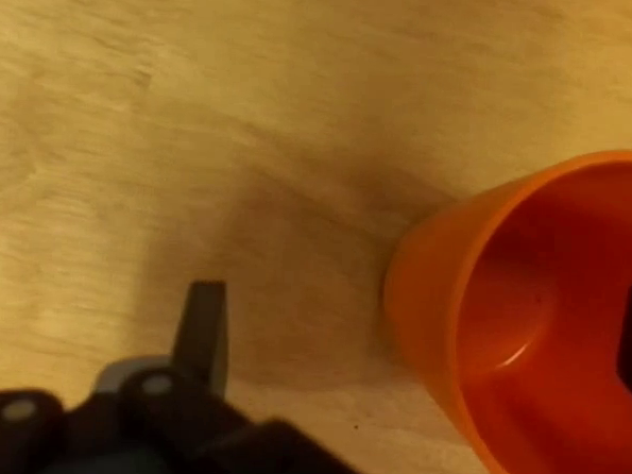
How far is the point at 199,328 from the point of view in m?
0.135

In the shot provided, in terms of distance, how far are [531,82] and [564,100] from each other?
0.50 inches

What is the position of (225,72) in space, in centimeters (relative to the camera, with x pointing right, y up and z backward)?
(-2.8, 5.0, -23.6)

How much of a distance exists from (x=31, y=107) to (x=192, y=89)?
48 mm

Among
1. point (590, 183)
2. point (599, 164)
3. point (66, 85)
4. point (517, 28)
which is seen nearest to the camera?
point (599, 164)

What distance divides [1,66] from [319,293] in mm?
117

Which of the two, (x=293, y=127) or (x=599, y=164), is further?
(x=293, y=127)

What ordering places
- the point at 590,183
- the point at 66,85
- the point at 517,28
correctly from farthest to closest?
the point at 517,28
the point at 66,85
the point at 590,183

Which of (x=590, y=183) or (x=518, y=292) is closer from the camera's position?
(x=590, y=183)

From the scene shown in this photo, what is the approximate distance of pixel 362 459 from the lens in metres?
0.251

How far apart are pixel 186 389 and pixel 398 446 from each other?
153 mm

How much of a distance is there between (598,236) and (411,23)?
0.283 feet

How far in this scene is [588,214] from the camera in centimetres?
22.5

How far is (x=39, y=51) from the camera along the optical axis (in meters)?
0.226

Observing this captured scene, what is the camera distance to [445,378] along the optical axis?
0.172 m

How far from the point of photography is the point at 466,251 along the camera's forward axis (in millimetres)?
169

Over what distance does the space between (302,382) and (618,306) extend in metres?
0.097

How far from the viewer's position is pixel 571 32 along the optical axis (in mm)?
257

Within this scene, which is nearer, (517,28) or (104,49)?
(104,49)

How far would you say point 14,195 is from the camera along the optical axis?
226mm

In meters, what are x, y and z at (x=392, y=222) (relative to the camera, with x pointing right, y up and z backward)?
(0.024, 0.005, -0.249)

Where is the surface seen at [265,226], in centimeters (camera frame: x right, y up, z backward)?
(-1.6, 0.3, -24.1)

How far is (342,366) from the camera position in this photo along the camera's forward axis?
0.814 ft
